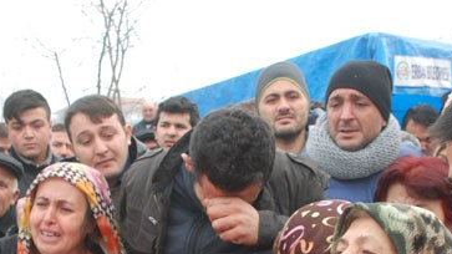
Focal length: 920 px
<question>4 ft: is the spot at (179,206) farther than that from the camera?</question>
<answer>Yes</answer>
<question>Is the gray scarf at (356,158) nearer to the point the photo was taken from than the spot at (52,208)?</question>
<answer>No</answer>
<question>What's the camera's distance to the spot at (166,227)? (in feet)</question>
<answer>7.7 ft</answer>
<question>depth of the spot at (71,188)
(in feet)</question>
<answer>7.7 ft</answer>
<question>Judging from the image, how far is the gray scarf at (356,158) from the spot at (166,227)? (in feet)</question>
<answer>2.5 ft</answer>
